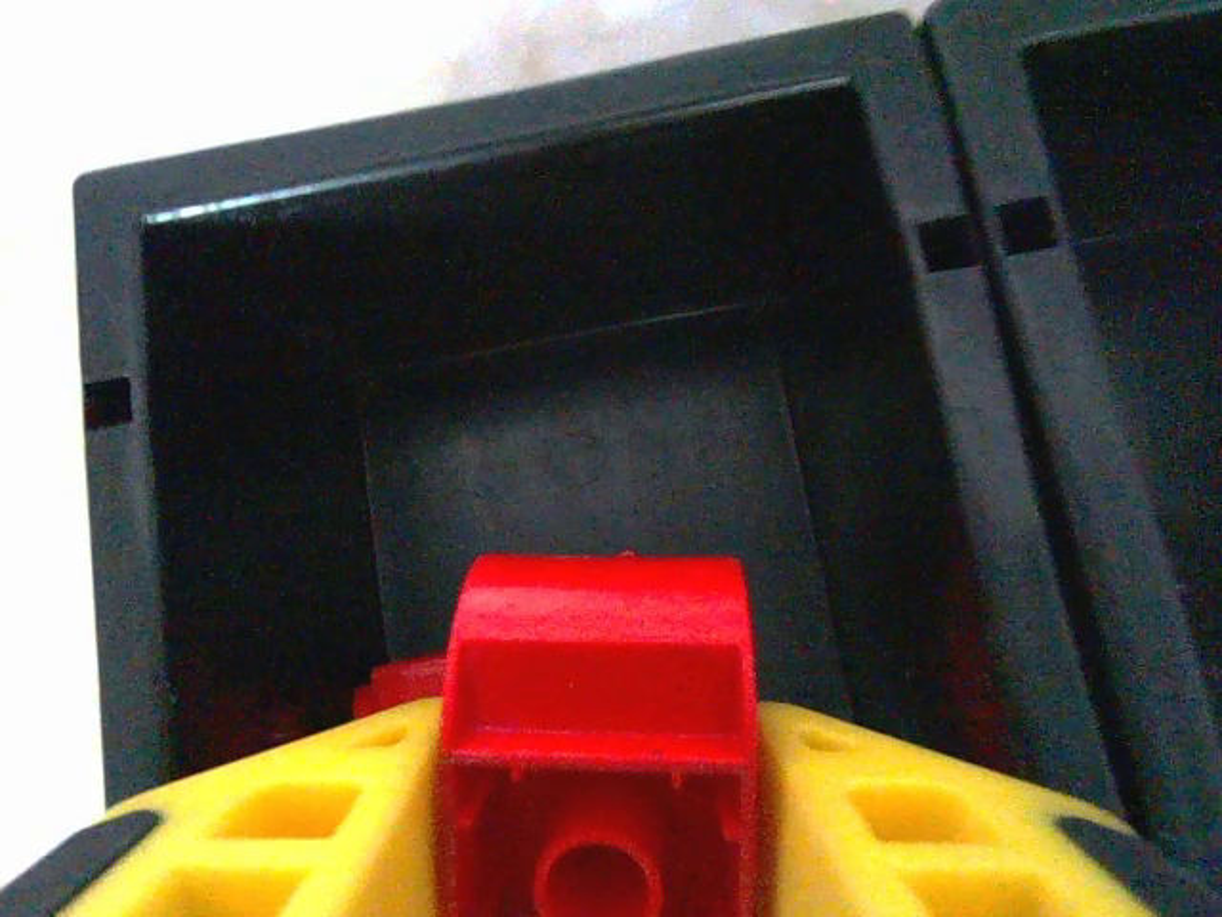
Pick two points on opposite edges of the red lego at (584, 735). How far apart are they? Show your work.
Real size ≈ 3.2 cm
Opposite edges: (442, 735), (758, 735)
Size in pixels = 758 - 442 = 316 px
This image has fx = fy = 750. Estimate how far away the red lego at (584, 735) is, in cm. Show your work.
Depth = focal length · real size / size in pixels = 750 · 3.2 / 316 = 7.6 cm
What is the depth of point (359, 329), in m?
0.152
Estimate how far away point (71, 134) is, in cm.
19.8
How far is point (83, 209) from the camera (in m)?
0.105
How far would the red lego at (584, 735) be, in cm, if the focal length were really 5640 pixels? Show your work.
Depth = focal length · real size / size in pixels = 5640 · 3.2 / 316 = 57.1 cm
